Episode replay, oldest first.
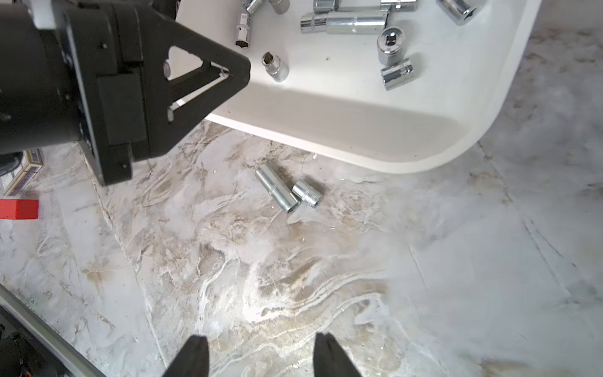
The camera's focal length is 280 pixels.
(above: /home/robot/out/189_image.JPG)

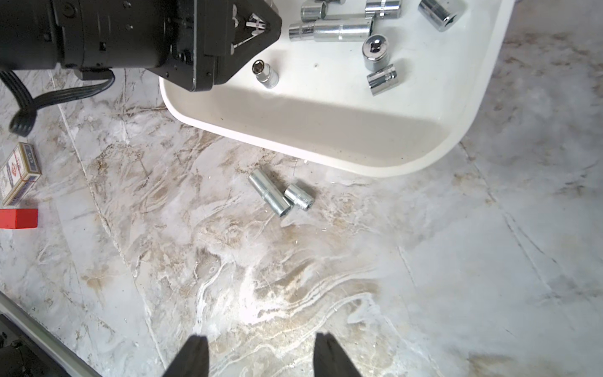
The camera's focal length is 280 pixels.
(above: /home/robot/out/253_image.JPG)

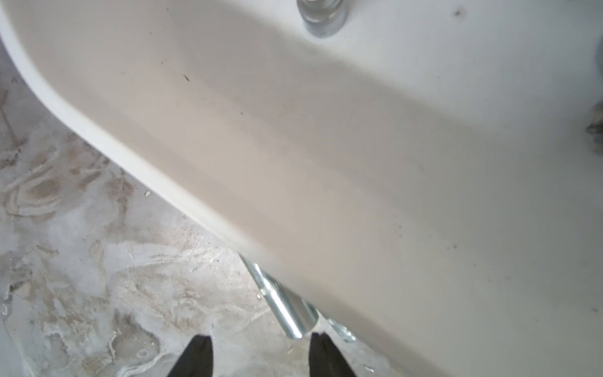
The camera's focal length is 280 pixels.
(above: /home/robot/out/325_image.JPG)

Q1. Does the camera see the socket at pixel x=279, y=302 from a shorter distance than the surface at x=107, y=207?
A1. yep

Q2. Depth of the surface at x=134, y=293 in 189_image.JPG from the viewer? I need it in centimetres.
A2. 31.7

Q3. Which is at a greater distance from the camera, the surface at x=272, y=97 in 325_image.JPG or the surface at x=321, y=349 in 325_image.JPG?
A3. surface at x=272, y=97 in 325_image.JPG

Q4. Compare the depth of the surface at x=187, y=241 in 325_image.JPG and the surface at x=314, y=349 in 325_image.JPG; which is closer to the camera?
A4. surface at x=314, y=349 in 325_image.JPG

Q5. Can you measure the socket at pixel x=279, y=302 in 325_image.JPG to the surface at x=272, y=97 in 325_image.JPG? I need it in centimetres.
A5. 8.2

